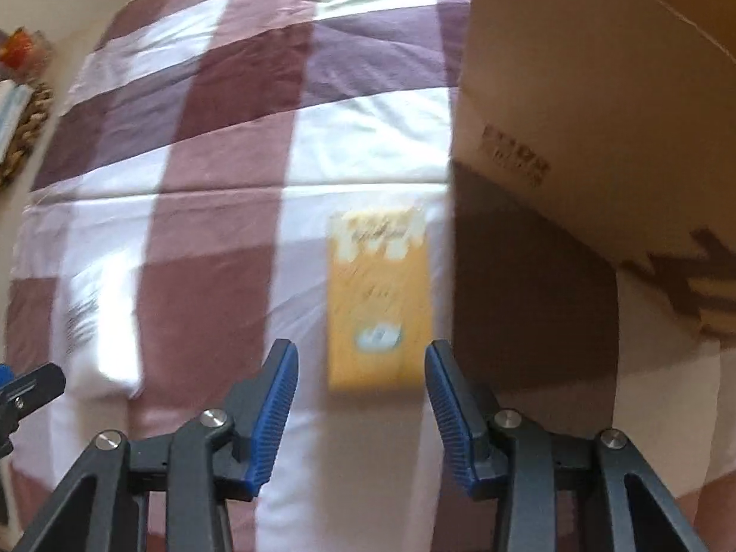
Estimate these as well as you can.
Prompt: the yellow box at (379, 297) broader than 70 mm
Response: Nope.

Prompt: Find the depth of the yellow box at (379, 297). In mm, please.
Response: The depth is 160 mm.

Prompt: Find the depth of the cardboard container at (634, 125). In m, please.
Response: Around 0.094 m.

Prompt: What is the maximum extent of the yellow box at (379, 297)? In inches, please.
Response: 3.3 in end to end.

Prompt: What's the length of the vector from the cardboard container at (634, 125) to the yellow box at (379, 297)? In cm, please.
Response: 12.5 cm

